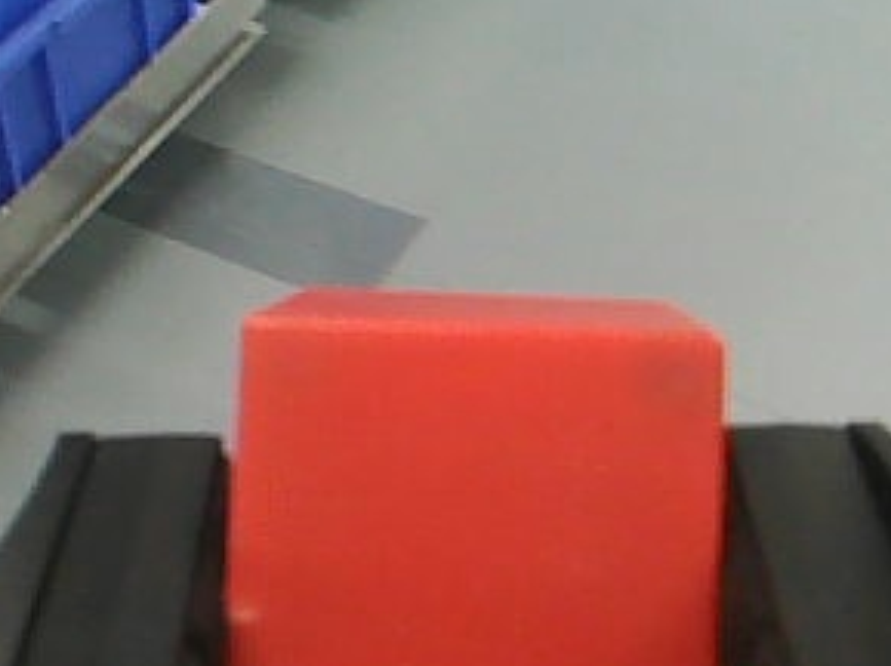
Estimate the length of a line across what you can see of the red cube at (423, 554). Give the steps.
True size ≈ 3.5 cm
Edge pixels: (229, 548), (716, 564)
Size in the image = √((716 − 229)² + (564 − 548)²) = 487 px
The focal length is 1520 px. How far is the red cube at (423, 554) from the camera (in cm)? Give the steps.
Depth = focal length × true size / size in the image = 1520 × 3.5 / 487 = 10.9 cm
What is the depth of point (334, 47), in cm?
178.0
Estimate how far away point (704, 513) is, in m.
0.11
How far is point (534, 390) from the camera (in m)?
0.11
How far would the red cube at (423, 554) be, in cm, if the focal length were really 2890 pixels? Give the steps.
Depth = focal length × true size / size in the image = 2890 × 3.5 / 487 = 20.8 cm
